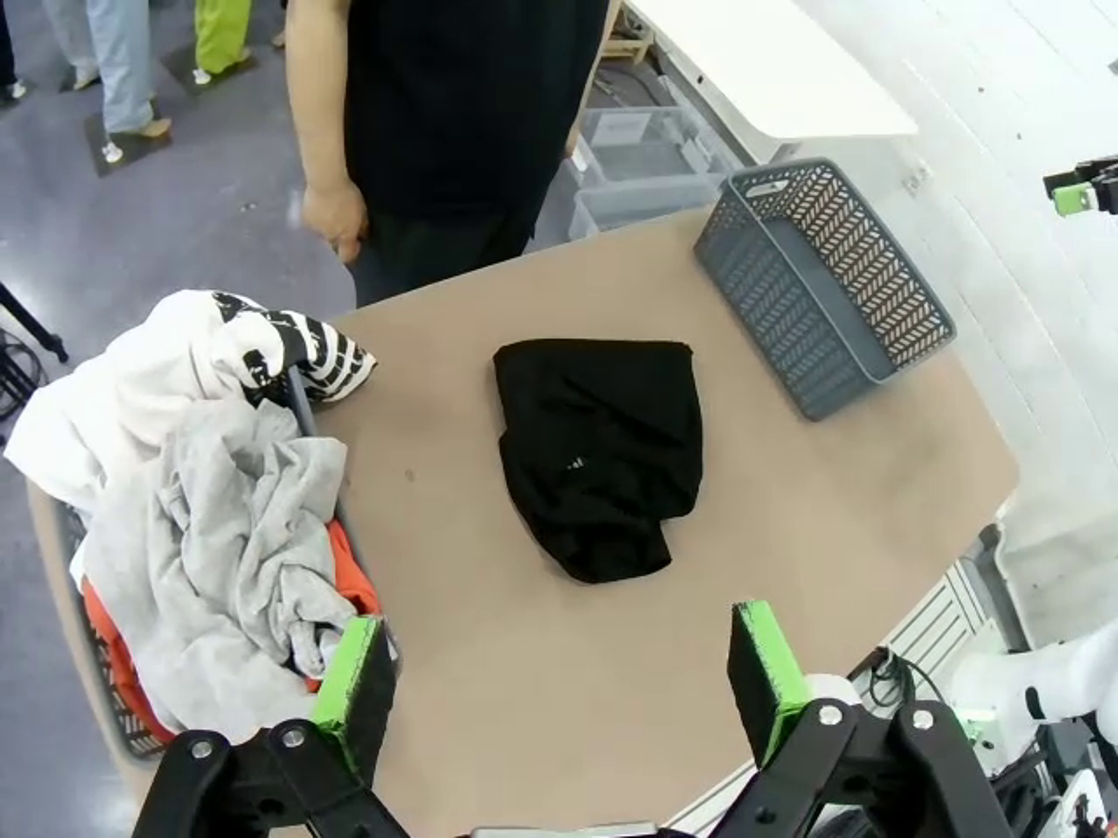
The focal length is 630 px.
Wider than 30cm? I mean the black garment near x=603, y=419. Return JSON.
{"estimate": false}
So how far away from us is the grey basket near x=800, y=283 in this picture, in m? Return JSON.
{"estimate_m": 0.645}
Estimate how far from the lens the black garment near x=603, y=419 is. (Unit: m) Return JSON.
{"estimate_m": 0.610}
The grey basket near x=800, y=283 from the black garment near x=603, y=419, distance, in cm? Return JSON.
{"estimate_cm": 26.9}
